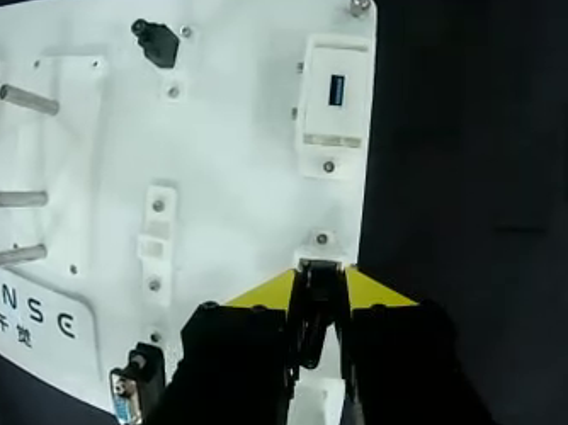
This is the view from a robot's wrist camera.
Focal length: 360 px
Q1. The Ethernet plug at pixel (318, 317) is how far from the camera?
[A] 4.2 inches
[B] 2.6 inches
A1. [A]

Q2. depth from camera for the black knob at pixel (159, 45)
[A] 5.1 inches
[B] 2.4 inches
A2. [A]

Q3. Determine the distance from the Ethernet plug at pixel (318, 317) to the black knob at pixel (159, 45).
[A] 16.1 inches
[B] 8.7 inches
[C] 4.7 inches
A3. [C]

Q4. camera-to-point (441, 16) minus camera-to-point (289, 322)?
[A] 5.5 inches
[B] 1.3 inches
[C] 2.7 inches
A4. [C]

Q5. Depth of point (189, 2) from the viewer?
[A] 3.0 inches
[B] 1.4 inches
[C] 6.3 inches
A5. [C]

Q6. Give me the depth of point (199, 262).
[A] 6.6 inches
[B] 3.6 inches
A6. [A]

